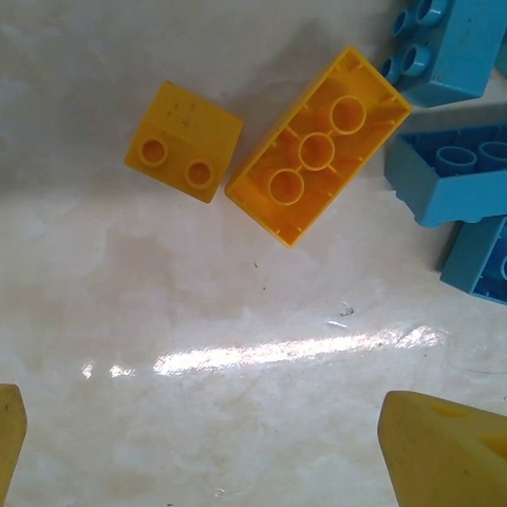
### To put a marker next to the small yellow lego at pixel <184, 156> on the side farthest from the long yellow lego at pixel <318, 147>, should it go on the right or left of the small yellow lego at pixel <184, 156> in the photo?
left

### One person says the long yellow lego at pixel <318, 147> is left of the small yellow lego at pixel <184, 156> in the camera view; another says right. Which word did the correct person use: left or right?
right

